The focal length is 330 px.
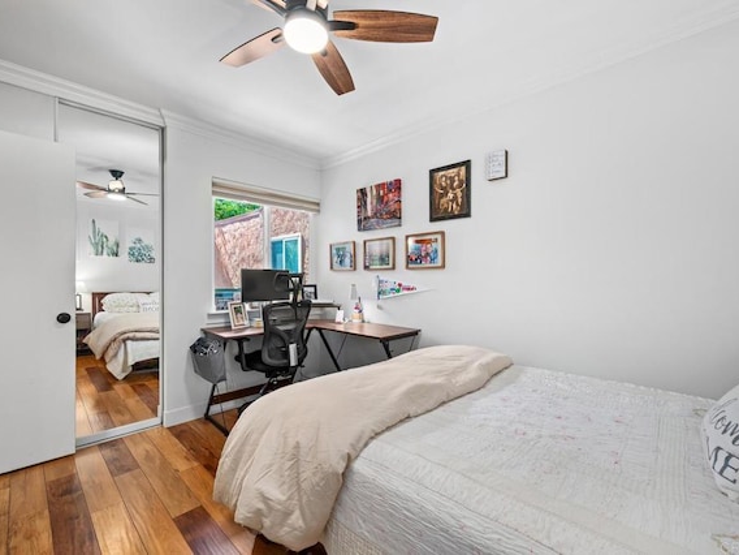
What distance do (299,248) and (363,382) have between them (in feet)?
8.87

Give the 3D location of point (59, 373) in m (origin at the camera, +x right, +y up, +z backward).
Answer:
(-2.10, -0.65, -2.15)

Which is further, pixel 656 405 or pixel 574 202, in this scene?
pixel 574 202

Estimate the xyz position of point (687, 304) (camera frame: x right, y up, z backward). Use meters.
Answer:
(1.72, -0.15, -1.85)

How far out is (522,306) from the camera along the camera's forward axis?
2420mm

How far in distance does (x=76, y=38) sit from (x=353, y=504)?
274 cm

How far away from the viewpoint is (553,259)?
2281 mm

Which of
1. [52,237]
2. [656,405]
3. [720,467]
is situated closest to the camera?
[720,467]

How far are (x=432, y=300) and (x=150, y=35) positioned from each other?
261 centimetres

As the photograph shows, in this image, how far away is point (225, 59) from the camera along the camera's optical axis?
1690mm

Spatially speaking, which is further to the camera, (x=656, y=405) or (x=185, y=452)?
(x=185, y=452)

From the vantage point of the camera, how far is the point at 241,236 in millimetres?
3742

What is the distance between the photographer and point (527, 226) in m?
2.40

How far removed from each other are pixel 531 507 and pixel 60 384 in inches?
111

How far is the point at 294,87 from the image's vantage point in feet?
7.76

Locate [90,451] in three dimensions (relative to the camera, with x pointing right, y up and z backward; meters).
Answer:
(-1.96, -1.22, -2.24)

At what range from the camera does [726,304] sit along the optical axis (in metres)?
1.76

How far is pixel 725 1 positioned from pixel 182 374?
4.16 metres

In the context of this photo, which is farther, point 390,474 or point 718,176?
point 718,176

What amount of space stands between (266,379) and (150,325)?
1258 millimetres

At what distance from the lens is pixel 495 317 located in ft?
8.38

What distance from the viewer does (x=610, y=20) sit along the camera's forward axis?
1818mm

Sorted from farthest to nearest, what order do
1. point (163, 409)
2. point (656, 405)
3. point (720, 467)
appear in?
point (163, 409)
point (656, 405)
point (720, 467)
